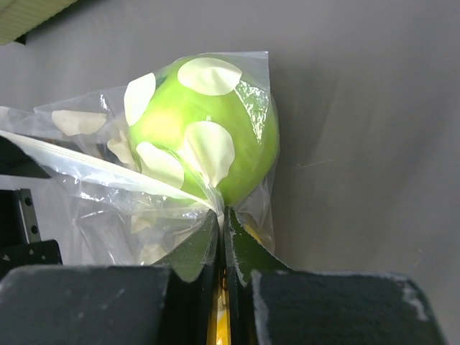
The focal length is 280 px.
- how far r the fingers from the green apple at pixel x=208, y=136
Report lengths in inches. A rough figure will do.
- ~2in
